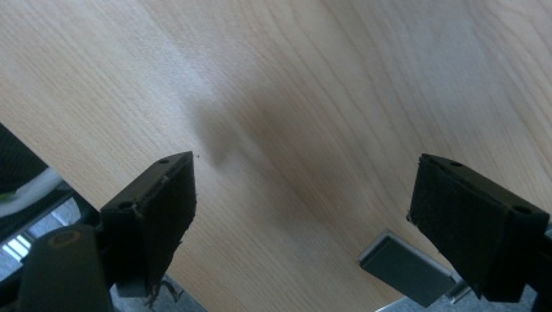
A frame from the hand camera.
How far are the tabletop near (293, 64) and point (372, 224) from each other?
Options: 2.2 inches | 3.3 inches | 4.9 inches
3.3 inches
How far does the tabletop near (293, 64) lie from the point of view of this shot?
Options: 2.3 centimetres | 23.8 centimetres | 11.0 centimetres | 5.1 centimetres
11.0 centimetres
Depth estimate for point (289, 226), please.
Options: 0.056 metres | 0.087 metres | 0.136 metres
0.136 metres
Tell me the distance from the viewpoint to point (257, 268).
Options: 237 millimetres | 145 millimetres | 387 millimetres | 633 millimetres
145 millimetres
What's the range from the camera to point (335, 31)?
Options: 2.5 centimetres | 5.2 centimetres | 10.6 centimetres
10.6 centimetres
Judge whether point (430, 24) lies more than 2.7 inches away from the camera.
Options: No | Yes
Yes
